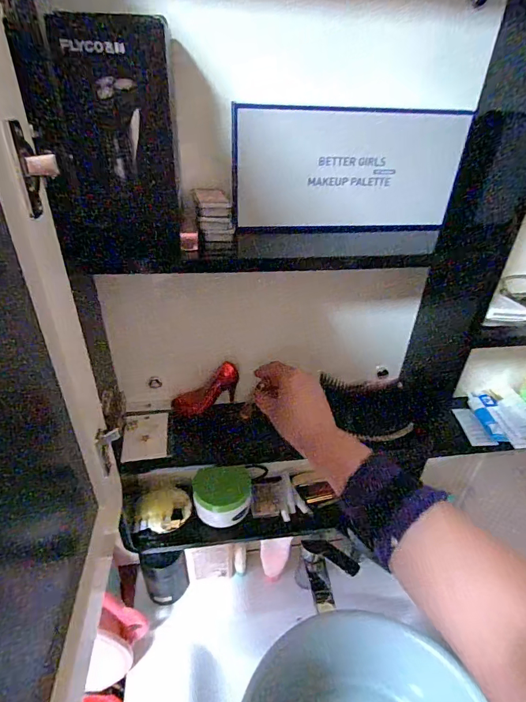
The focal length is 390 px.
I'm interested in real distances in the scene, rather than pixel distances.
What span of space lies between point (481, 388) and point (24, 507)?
65.2 cm

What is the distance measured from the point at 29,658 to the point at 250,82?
624 millimetres

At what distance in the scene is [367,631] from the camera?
28.58 inches

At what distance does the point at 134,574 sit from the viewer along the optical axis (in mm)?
800

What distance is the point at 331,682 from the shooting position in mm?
690

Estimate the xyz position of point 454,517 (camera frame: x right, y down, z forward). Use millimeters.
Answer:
(156, 136, 320)

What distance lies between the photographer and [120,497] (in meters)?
0.490

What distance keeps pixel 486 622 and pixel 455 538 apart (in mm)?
54

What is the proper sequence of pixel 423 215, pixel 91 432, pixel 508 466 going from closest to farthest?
pixel 91 432 → pixel 423 215 → pixel 508 466

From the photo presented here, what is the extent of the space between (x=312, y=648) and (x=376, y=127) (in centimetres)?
82.3

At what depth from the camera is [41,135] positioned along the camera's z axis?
0.994ft

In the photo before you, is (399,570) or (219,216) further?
(219,216)

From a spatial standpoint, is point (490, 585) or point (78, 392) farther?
point (78, 392)

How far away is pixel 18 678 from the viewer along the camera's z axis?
0.952 feet

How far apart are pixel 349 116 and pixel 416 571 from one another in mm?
412

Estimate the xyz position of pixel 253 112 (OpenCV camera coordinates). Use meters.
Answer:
(-0.009, -0.224, 0.368)

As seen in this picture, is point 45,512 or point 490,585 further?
point 45,512

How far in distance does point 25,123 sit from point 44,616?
0.383 meters

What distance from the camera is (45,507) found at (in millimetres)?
362

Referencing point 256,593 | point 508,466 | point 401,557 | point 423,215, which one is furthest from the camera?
point 256,593

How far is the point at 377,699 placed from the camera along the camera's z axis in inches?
26.93

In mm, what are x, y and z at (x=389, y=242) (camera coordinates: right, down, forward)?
(146, -125, 453)

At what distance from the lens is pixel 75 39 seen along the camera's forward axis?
0.282 meters
